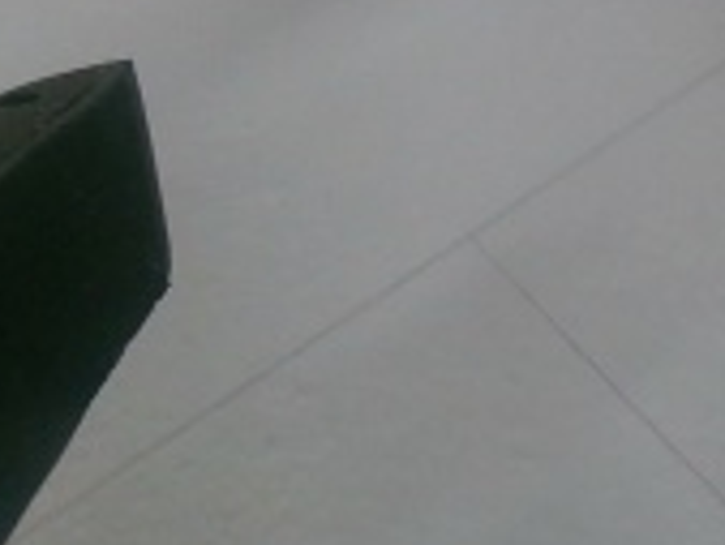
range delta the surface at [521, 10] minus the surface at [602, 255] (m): 0.042
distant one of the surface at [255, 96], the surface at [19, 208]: surface at [255, 96]
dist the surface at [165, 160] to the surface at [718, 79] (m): 0.154
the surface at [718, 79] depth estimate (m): 0.257
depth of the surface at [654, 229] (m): 0.232
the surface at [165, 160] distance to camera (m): 0.245
